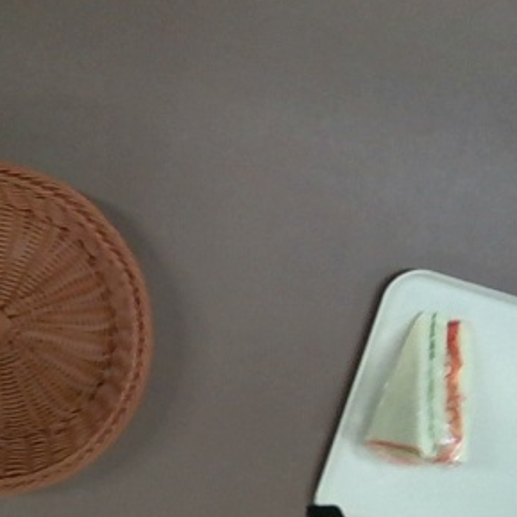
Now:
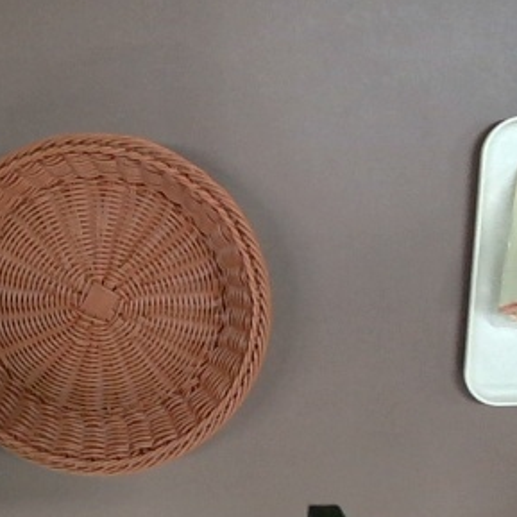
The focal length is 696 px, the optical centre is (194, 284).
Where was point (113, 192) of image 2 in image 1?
[37, 228]
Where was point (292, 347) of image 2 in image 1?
[163, 421]
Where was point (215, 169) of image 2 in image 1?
[138, 235]
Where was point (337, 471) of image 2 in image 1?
out of view
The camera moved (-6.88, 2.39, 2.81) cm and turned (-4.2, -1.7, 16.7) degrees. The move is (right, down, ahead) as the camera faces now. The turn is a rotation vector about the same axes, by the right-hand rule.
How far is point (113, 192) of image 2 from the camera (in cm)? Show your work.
Same point in image 1: (37, 228)
Lens distortion: small
Without the rotation = (37, 228) rotated by (4.2, 1.7, -16.7) degrees = (41, 222)
Shift in x = 41 - 113 = -72 px
Pixels from centre = 41 - 194 = -153 px
Depth = (focal length · move right - pixels from centre · move ahead) / shift = (696 · (-6.88) - (-153) · 2.81) / (-72) = (-4788.48 - (-429.93)) / (-72) = -4358.55 / (-72) = 60.5 cm
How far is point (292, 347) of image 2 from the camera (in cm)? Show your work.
Same point in image 1: (163, 421)
Lens distortion: small
Without the rotation = (163, 421) rotated by (4.2, 1.7, -16.7) degrees = (216, 369)
Shift in x = 216 - 292 = -76 px
Pixels from centre = 216 - 194 = 22 px
Depth = (focal length · move right - pixels from centre · move ahead) / shift = (696 · (-6.88) - 22 · 2.81) / (-76) = (-4788.48 - 61.82) / (-76) = -4850.3 / (-76) = 63.8 cm
